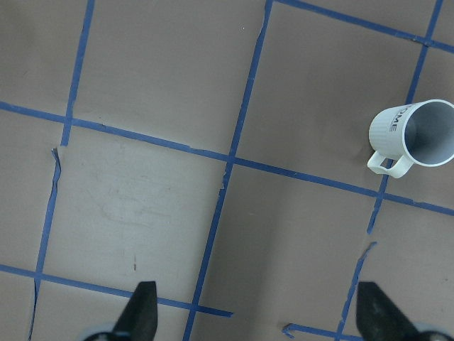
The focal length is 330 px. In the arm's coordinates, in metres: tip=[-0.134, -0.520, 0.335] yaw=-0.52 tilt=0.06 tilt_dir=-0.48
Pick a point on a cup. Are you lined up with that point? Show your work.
Cup: at (410, 134)
Spot straight below the gripper: (224, 186)
Error right in the picture ≈ 0.284 m
Error up in the picture ≈ 0.076 m
Picture right, in the arm's axes = (cos(yaw), sin(yaw)) = (cos(-0.52), sin(-0.52)) = (0.868, -0.497)
Picture up, in the arm's axes = (-sin(yaw), cos(yaw)) = (0.497, 0.868)
Move = error right * picture right + error up * picture up = 0.284 * (0.868, -0.497) + 0.076 * (0.497, 0.868) = (0.284, -0.075) m
Goal = tip + move = (-0.134, -0.520) + (0.284, -0.075) = (0.150, -0.595) m
Length of the move = sqrt(0.284^2 + (-0.075)^2) = 0.294 m
Lined up (within 0.02 m)? 0.294 >= 0.02, so no
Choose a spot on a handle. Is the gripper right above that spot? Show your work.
Handle: at (404, 163)
Spot straight below the gripper: (224, 186)
Error right in the picture ≈ 0.225 m
Error up in the picture ≈ 0.039 m
Picture right, in the arm's axes = (cos(yaw), sin(yaw)) = (cos(-0.52), sin(-0.52)) = (0.868, -0.497)
Picture up, in the arm's axes = (-sin(yaw), cos(yaw)) = (0.497, 0.868)
Move = error right * picture right + error up * picture up = 0.225 * (0.868, -0.497) + 0.039 * (0.497, 0.868) = (0.215, -0.078) m
Goal = tip + move = (-0.134, -0.520) + (0.215, -0.078) = (0.081, -0.598) m
Length of the move = sqrt(0.215^2 + (-0.078)^2) = 0.229 m
Lined up (within 0.02 m)? 0.229 >= 0.02, so no
